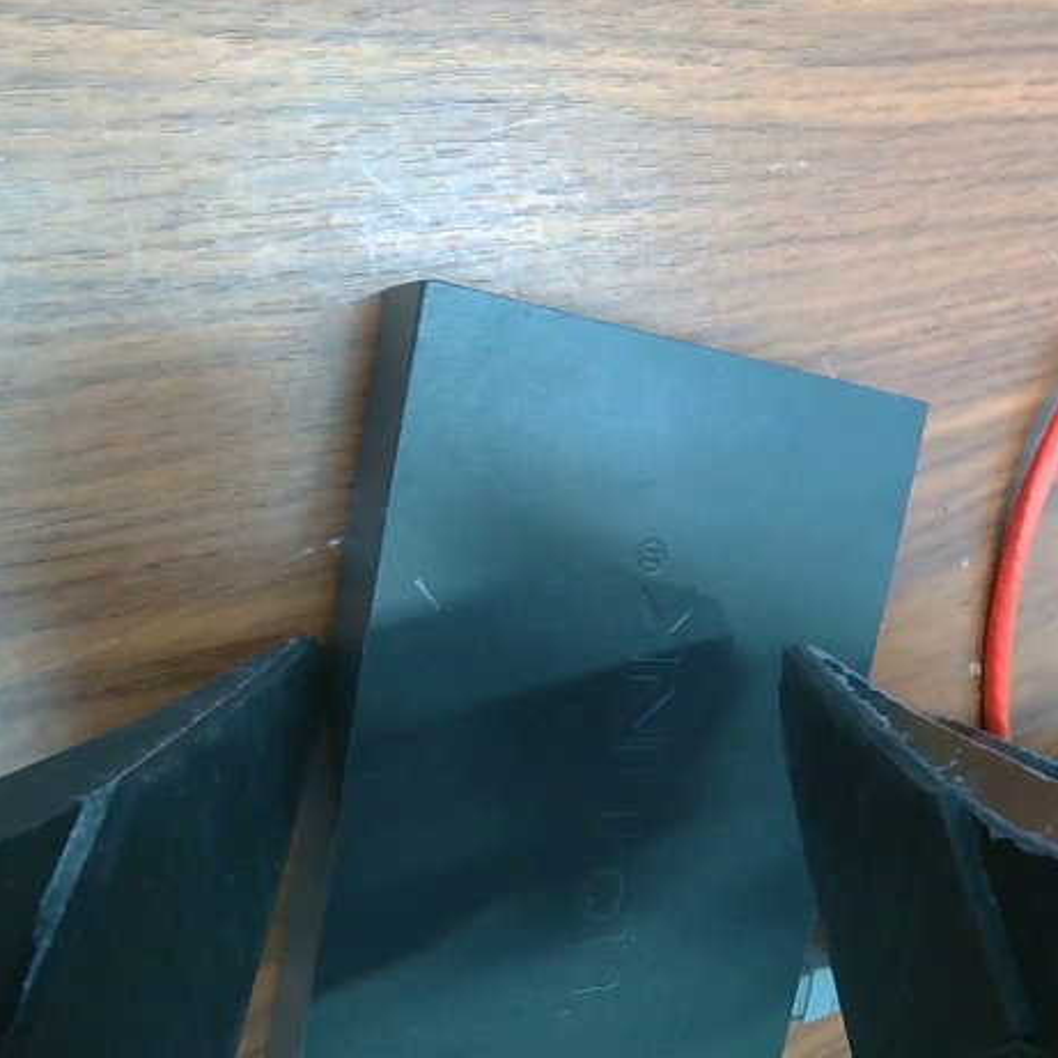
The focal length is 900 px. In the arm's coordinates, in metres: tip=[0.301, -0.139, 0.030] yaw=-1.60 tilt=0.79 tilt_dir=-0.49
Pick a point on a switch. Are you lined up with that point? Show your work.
Switch: pixel (609, 554)
Going straight down, the gripper lands at: (548, 662)
Gap right in the image ≈ 0.006 m
Gap up in the image ≈ 0.019 m
Image right, in the arm's axes = (cos(yaw), sin(yaw)) = (cos(-1.60), sin(-1.60)) = (-0.029, -1.000)
Image up, in the arm's axes = (-sin(yaw), cos(yaw)) = (1.000, -0.029)
Move = gap right * image right + gap up * image up = 0.006 * (-0.029, -1.000) + 0.019 * (1.000, -0.029) = (0.019, -0.007) m
Goal = tip + move = (0.301, -0.139) + (0.019, -0.007) = (0.320, -0.146) m
Distance to move = sqrt(0.019^2 + (-0.007)^2) = 0.02025 m
Lined up (within 0.02 m)? 0.02025 >= 0.02, so no
